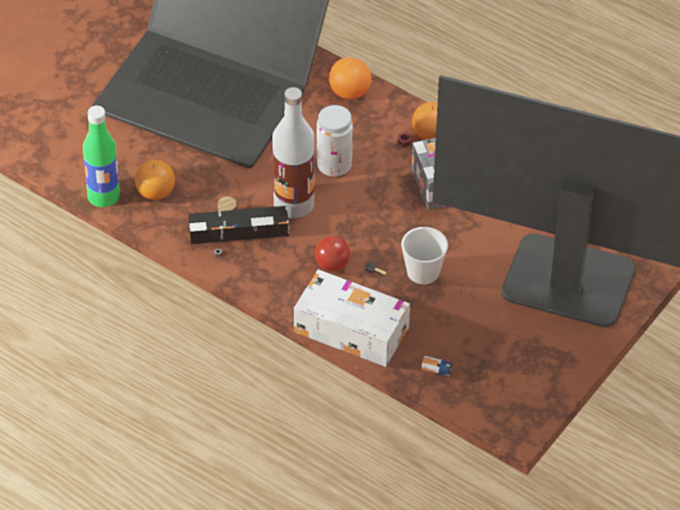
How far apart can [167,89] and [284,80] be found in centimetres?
23.0

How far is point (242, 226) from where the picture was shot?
16.566 feet

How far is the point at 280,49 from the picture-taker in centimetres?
531.8

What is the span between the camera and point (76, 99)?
208.83 inches

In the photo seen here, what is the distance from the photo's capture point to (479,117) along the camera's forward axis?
476.4cm

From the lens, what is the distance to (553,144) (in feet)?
15.592

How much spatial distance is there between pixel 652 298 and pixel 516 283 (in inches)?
9.88

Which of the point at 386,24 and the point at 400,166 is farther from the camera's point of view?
the point at 386,24

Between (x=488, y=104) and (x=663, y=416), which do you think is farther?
(x=663, y=416)

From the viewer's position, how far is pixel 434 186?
4942 mm

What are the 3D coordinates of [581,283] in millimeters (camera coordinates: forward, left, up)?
(4992, -444, -52)

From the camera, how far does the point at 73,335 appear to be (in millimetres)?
5695

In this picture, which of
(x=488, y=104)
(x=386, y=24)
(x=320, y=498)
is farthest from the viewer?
(x=386, y=24)

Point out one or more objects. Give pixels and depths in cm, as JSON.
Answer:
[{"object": "battery", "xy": [436, 365], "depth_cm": 486.2}]

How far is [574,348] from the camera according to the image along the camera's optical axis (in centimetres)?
491.9

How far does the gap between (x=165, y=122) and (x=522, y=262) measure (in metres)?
0.757

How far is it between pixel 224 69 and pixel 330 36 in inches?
37.38

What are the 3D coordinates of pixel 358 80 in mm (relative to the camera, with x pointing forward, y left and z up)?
(5258, -35, 338)
